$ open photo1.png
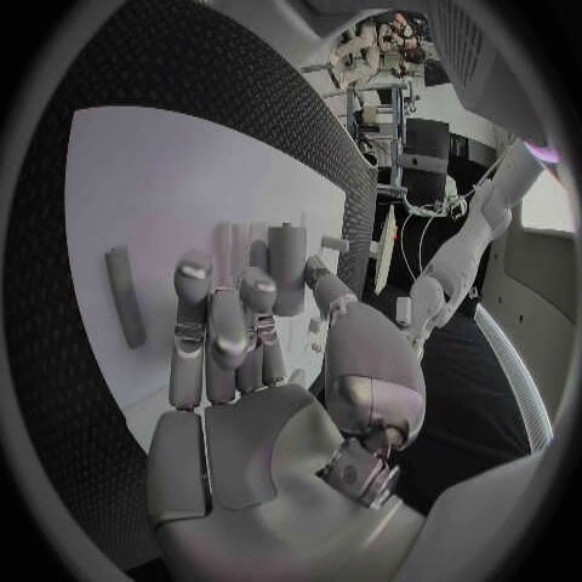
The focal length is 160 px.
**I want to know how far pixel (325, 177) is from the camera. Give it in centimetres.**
23.4 cm

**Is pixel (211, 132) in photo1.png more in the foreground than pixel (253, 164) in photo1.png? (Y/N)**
Y

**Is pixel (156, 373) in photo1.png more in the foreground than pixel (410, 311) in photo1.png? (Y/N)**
Y

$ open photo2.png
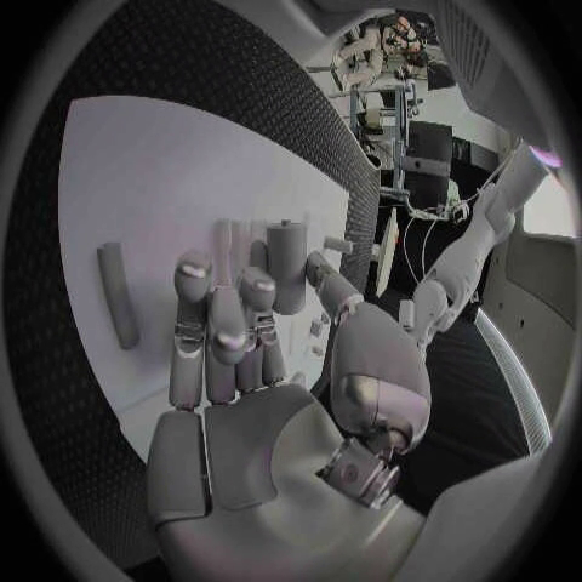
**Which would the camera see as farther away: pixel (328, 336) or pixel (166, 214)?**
pixel (328, 336)

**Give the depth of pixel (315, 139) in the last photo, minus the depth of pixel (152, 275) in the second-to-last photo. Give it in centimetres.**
9.0 cm

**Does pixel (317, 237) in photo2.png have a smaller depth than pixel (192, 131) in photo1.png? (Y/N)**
N

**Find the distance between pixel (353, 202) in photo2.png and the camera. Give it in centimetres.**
33.3 cm

